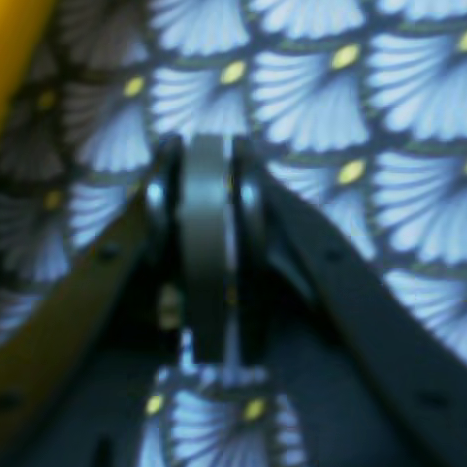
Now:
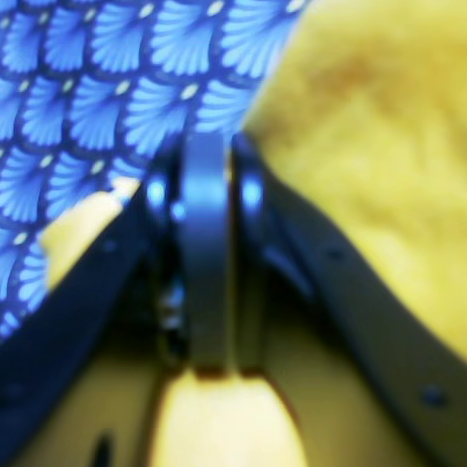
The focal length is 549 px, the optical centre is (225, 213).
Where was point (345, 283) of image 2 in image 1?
on the gripper
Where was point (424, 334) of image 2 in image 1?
on the gripper
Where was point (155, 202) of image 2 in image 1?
on the gripper
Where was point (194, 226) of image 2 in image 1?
moved
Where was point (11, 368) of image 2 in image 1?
on the gripper
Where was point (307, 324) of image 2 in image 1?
on the gripper
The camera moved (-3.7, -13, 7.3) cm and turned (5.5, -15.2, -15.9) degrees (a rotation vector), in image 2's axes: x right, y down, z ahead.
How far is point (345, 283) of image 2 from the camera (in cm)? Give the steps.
In image 1: it moves with the camera, so can't triangulate
Estimated depth ≈ 7.7 cm
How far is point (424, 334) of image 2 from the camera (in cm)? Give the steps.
In image 1: it moves with the camera, so can't triangulate
Estimated depth ≈ 6.8 cm
